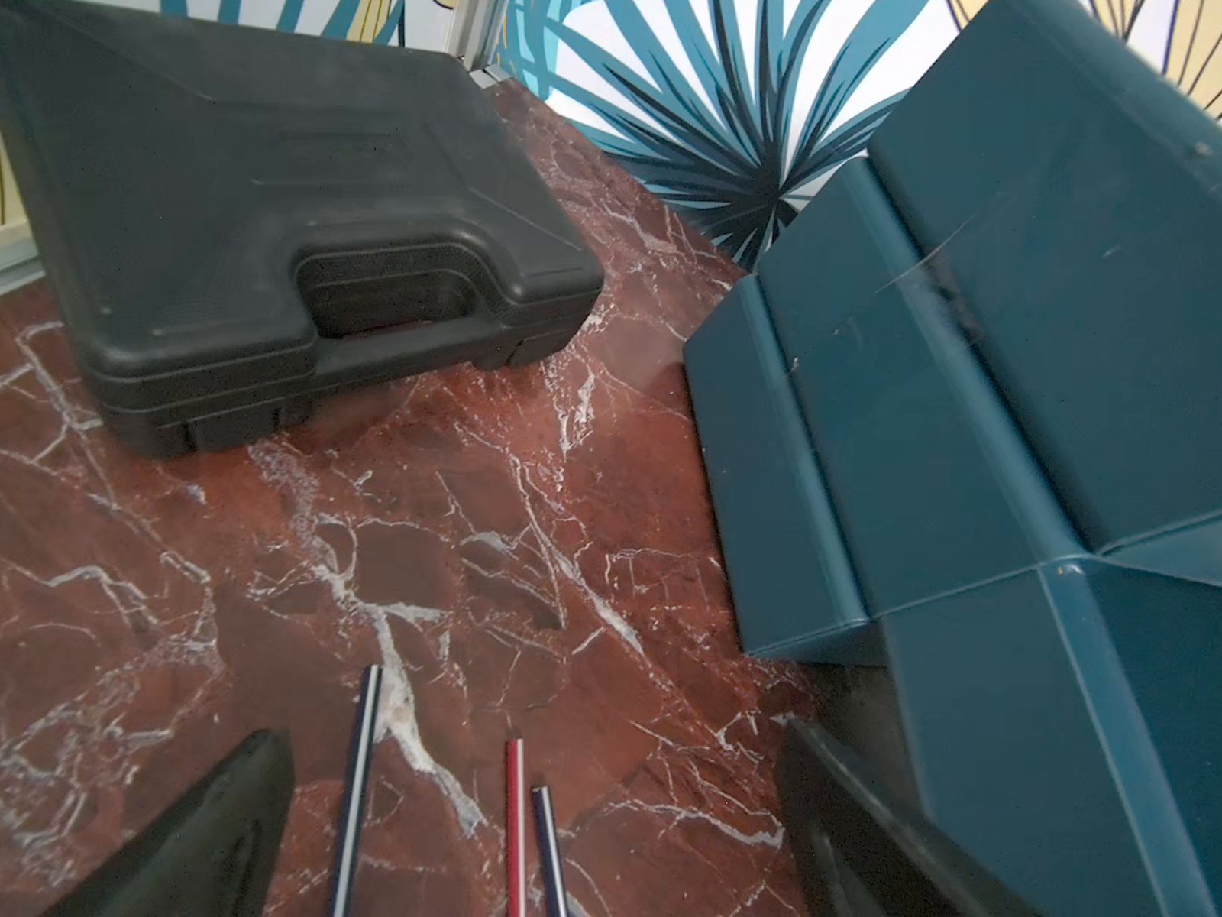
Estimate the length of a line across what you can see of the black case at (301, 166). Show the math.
Actual size ≈ 22.9 cm
Edge pixels: (38, 241), (494, 112)
Size in the image = √((494 − 38)² + (241 − 112)²) = 474 px
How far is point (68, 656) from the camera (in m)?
0.17
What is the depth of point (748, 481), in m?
0.28
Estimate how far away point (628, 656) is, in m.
0.25
